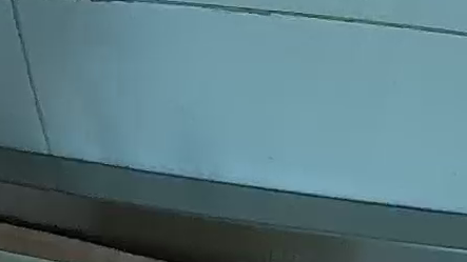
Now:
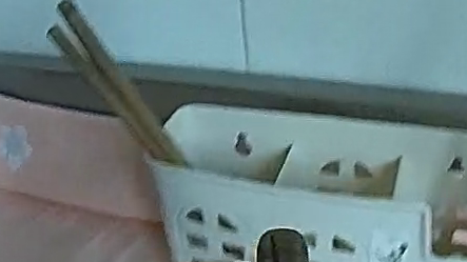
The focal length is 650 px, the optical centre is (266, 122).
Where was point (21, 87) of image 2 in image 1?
out of view
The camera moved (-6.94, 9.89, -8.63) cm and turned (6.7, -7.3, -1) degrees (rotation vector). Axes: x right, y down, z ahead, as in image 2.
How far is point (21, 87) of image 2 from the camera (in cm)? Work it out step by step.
Match in image 1: out of view, so can't triangulate
Depth by eye ≈ 52.0 cm
